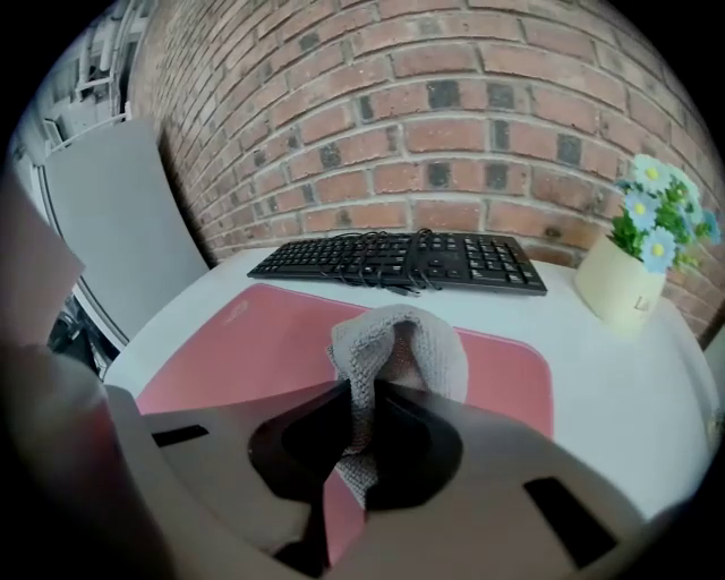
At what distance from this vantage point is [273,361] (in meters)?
0.142

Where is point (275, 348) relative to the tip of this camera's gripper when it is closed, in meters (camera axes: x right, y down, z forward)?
(-0.080, 0.000, 0.048)

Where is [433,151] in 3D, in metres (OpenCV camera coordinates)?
(0.099, -0.204, 0.190)

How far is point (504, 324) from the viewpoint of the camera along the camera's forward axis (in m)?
0.127

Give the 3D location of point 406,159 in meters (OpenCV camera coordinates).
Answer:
(0.064, -0.203, 0.211)

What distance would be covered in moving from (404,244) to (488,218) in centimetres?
14.3

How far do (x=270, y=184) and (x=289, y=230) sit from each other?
121 millimetres

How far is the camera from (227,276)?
13.64 inches

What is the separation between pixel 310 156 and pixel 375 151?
126 millimetres

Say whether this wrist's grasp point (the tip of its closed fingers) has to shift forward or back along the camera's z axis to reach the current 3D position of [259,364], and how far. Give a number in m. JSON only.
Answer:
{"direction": "forward", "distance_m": 0.035}

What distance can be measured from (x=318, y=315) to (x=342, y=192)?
235 mm

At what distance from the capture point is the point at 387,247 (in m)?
0.229

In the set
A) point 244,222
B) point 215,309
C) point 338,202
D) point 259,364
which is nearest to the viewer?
point 259,364

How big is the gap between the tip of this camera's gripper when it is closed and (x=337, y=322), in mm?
70

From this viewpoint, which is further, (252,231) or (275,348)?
(252,231)

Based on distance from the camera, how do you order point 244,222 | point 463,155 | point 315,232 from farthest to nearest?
point 244,222 → point 315,232 → point 463,155

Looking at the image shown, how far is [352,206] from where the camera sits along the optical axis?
0.969 feet

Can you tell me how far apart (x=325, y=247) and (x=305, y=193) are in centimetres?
14.6

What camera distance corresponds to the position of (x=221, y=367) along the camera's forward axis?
0.468 ft

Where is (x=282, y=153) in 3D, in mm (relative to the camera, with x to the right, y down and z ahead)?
(-163, -287, 268)

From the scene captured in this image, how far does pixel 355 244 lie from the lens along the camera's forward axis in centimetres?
26.5

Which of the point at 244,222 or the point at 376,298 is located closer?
the point at 376,298

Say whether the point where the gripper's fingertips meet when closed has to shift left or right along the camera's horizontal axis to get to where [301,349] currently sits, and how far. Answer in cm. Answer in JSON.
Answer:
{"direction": "left", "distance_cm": 5.0}

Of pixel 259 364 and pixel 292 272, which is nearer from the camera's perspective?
pixel 259 364

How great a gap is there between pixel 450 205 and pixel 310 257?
234 mm

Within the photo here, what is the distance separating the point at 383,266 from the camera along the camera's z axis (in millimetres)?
196

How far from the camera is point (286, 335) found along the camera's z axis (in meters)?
0.166
